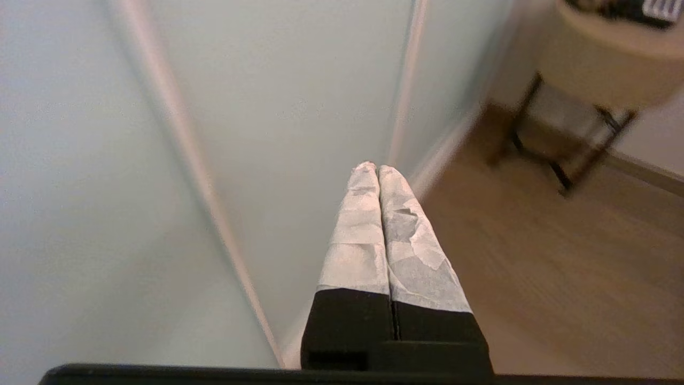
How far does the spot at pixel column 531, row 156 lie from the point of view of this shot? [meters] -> 1.512
